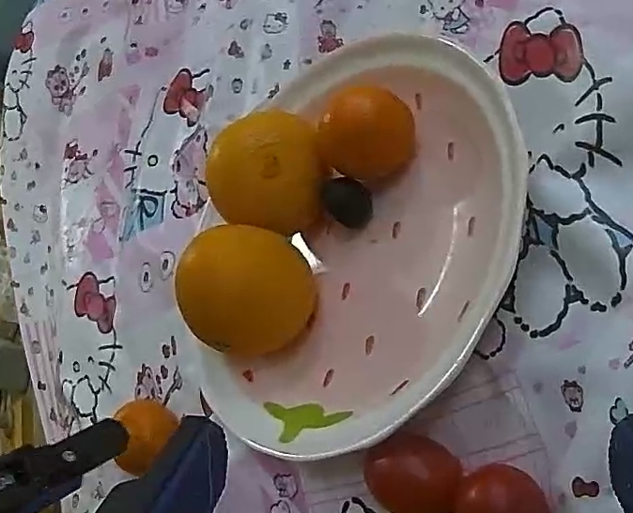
Between the spot at pixel (415, 296) and the loose orange at (146, 436), what's closest to the camera? the spot at pixel (415, 296)
What's the distance from my viewpoint to the spot at pixel (296, 399)? ~255 millimetres
Measure the straight-line distance from the loose orange at (146, 436) to the spot at pixel (296, 399). ~103 millimetres
Give me the range from the camera to the spot at pixel (160, 35). ~472 millimetres
Camera-to-spot at pixel (573, 352) range? ~174 millimetres
